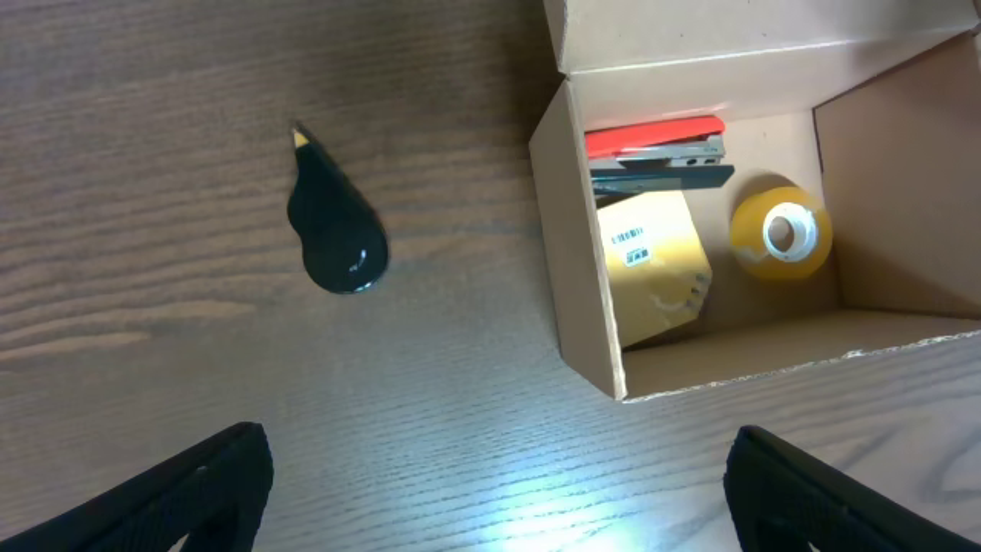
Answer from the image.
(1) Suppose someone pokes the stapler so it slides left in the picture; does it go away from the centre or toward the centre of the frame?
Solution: toward the centre
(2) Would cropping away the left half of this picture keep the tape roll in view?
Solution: yes
